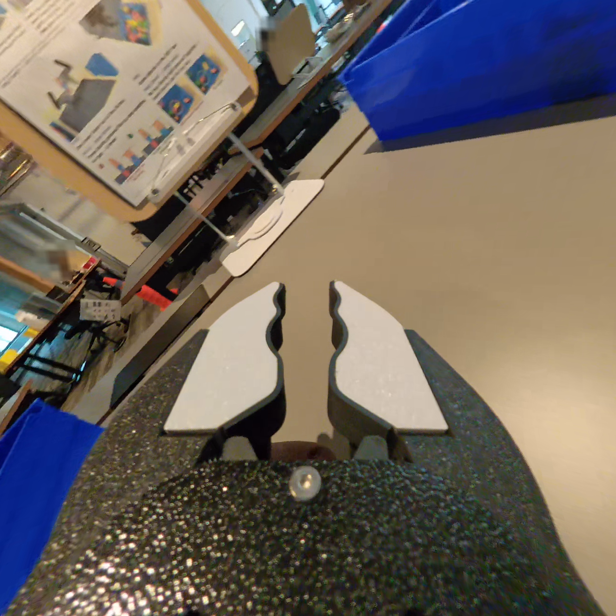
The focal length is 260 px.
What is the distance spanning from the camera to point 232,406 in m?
0.068

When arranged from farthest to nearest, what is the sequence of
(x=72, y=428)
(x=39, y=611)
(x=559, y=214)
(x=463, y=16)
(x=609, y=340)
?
(x=72, y=428), (x=463, y=16), (x=559, y=214), (x=609, y=340), (x=39, y=611)

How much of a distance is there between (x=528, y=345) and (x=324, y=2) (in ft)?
23.624

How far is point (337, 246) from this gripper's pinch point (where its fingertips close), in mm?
182

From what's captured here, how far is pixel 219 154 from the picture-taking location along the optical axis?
224.9cm

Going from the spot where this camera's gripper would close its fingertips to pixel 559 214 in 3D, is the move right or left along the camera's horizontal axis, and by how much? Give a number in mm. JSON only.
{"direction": "right", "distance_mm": 170}

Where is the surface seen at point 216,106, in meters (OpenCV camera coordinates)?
(-0.151, -0.333, 0.426)

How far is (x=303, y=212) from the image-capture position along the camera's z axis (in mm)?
429

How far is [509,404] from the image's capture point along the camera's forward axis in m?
0.134

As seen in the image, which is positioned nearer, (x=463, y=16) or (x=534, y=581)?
(x=534, y=581)

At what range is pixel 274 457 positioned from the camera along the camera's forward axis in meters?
0.195

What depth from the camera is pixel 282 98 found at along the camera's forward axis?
177.9cm

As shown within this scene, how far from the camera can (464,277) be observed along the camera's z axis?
0.623ft

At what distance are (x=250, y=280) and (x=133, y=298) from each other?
5644 mm

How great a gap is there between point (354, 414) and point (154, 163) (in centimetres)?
50.8

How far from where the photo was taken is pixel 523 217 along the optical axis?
0.189 metres

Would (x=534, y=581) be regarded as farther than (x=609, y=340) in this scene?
No

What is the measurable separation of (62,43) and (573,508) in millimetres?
675

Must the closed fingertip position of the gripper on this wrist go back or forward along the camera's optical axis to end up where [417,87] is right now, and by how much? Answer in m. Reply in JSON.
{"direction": "forward", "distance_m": 0.147}

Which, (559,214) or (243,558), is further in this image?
(559,214)

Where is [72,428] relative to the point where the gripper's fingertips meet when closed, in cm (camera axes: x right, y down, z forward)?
(-31.0, 16.9, 19.7)

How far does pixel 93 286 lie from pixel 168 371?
18.818 ft

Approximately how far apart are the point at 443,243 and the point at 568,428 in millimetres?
149

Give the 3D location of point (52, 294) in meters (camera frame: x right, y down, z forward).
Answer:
(-3.723, -0.203, 3.765)

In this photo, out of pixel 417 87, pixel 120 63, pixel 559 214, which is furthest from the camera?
pixel 120 63

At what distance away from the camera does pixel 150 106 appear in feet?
1.304

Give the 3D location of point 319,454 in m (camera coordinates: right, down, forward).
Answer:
(0.008, 0.101, 0.178)
